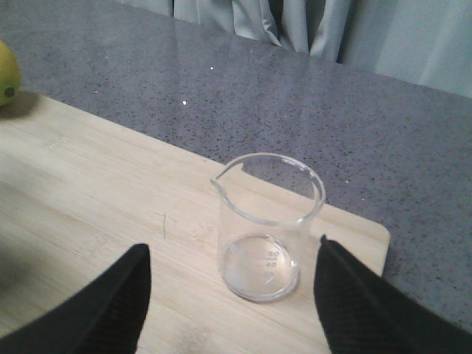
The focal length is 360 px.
1. Tool tip moves 9cm along its heading. Still short of the lemon afterwards? (yes/no)
yes
2. Move the end effector until it points at the lemon — how far in each direction, sideways and vertical?
left 17.5cm, then up 3.8cm
